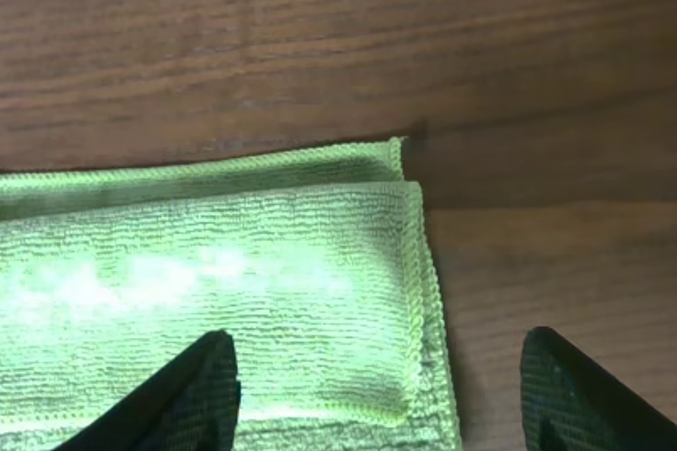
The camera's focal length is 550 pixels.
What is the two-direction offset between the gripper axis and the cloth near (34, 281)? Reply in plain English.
The in-plane displacement from the gripper axis to the cloth near (34, 281) amounts to 107 mm to the left and 32 mm down.
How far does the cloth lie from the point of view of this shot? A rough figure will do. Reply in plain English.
In camera coordinates, the cloth has a depth of 171 mm.
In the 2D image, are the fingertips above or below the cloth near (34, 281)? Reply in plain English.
The fingertips appear below the cloth near (34, 281) in the 2D image.
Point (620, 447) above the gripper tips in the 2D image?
No.
